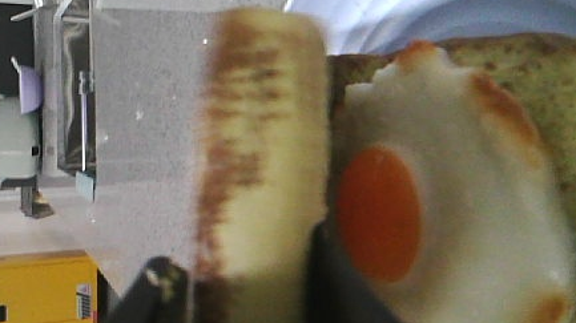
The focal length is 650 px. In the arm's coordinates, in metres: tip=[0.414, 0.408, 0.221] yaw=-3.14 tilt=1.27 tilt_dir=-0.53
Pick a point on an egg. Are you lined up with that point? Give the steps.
Egg: pixel (435, 221)
Going straight down, the gripper lands at: (525, 287)
Error right in the picture ≈ -0.024 m
Error up in the picture ≈ 0.014 m
Picture right, in the arm's axes = (cos(yaw), sin(yaw)) = (cos(-3.14), sin(-3.14)) = (-1.000, -0.002)
Picture up, in the arm's axes = (-sin(yaw), cos(yaw)) = (0.002, -1.000)
Move = error right · picture right + error up · picture up = -0.024 · (-1.000, -0.002) + 0.014 · (0.002, -1.000) = (0.024, -0.014) m
Target = tip + move = (0.414, 0.408) + (0.024, -0.014) = (0.438, 0.394) m
Distance to move = √(0.024² + (-0.014)²) = 0.028 m
Lined up (within 0.02 m)? 0.028 ≥ 0.02, so no
